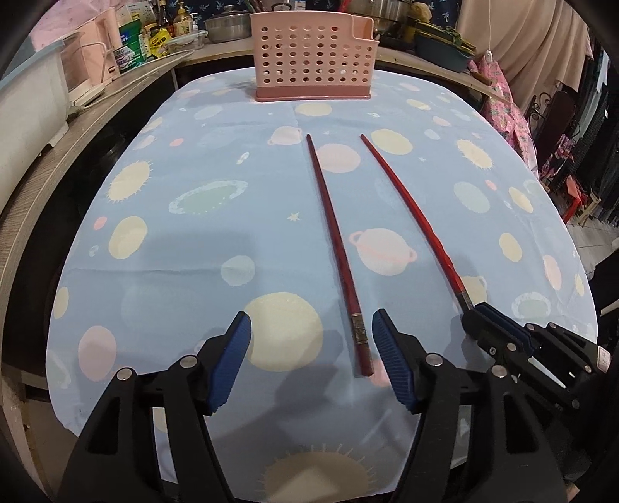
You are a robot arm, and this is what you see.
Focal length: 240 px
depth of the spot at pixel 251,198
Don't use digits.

Nineteen centimetres.

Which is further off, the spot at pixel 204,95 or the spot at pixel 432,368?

The spot at pixel 204,95.

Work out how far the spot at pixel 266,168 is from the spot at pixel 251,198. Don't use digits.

Four centimetres.

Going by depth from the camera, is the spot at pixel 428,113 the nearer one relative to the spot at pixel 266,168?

No.

